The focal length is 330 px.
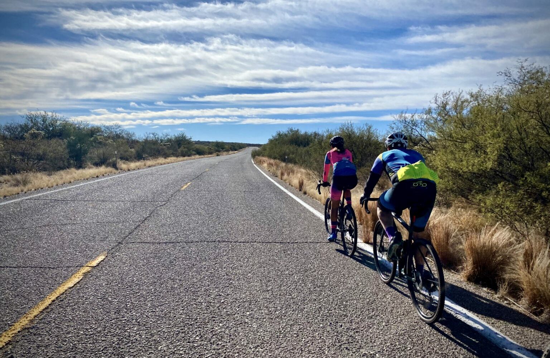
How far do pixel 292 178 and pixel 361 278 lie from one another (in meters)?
11.9

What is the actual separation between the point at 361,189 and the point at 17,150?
974 inches

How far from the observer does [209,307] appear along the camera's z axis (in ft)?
11.1

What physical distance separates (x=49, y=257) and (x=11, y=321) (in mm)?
1899

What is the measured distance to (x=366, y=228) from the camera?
6.39 meters

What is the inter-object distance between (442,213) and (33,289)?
738 centimetres

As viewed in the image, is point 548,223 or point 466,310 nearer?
point 466,310

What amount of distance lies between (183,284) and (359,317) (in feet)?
6.86

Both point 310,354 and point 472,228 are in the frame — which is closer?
point 310,354

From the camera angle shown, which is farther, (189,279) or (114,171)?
(114,171)

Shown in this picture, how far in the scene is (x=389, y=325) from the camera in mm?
3102

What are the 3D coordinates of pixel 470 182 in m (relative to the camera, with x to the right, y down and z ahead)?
(3.91, 0.06, 6.52)

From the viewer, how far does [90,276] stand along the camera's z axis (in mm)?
4109

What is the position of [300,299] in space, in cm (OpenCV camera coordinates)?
(29, 133, 360)

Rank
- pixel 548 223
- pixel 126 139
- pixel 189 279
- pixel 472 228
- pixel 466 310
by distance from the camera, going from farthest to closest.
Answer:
pixel 126 139 → pixel 472 228 → pixel 548 223 → pixel 189 279 → pixel 466 310

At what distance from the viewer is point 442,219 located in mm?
5777

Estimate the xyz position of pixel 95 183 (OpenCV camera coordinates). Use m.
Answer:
(-7.44, 0.19, 13.52)

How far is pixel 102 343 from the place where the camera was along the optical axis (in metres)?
2.75

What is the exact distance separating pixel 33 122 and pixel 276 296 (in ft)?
127

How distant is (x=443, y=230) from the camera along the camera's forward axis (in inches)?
198

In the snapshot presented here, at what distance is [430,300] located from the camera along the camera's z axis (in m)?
3.26

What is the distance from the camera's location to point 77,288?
3760 mm

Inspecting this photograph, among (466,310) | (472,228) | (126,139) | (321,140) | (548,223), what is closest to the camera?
(466,310)
